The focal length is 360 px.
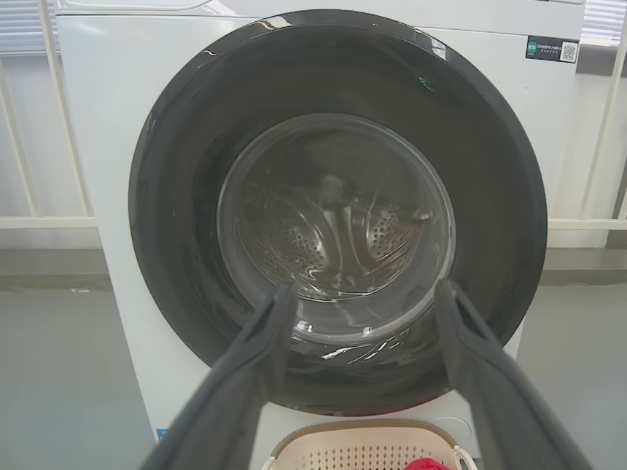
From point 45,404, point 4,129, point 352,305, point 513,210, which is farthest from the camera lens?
point 4,129

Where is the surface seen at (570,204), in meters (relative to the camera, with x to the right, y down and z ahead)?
(1.145, -0.142, 1.445)

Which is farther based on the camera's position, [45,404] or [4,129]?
[4,129]

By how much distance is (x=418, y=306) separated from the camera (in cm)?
49.3

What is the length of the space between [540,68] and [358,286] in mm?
375

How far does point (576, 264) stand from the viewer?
4.430 ft

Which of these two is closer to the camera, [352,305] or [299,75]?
[299,75]

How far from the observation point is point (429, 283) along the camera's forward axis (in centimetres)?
48.5

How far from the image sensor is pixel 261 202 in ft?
1.66

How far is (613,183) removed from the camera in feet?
4.73

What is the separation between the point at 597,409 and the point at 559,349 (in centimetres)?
24.4

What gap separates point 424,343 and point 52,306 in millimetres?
1319

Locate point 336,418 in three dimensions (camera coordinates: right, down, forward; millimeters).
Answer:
(38, 308, 575)

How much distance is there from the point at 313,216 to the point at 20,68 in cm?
133.2

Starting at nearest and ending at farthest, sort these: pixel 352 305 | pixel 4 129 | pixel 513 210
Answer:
pixel 513 210
pixel 352 305
pixel 4 129

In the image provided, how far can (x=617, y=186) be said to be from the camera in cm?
144.6

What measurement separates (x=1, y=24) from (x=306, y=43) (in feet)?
4.49

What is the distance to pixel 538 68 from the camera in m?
0.41

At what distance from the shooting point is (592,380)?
2.634 feet

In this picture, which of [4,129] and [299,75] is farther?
[4,129]

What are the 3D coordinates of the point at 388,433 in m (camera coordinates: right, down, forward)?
(0.124, 0.334, 0.562)

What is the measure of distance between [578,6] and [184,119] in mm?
471

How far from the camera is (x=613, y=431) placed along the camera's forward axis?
649mm
